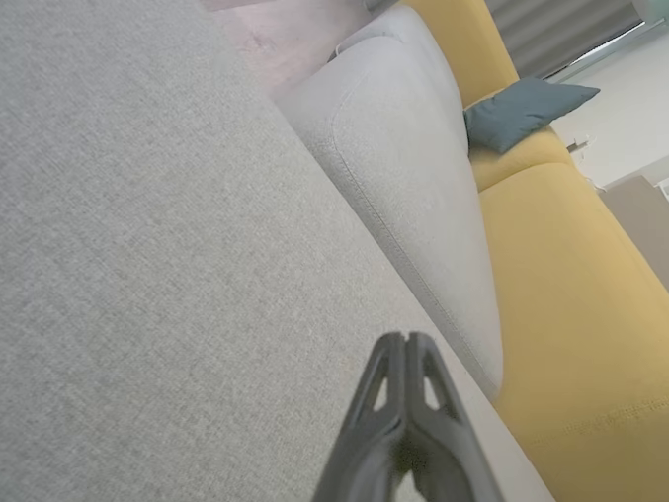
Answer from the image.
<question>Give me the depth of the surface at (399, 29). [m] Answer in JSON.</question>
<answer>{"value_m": 1.749}</answer>
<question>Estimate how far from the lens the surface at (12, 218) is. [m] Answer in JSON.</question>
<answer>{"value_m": 0.182}</answer>
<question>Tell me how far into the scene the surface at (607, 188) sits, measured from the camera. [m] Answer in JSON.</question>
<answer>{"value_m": 1.827}</answer>
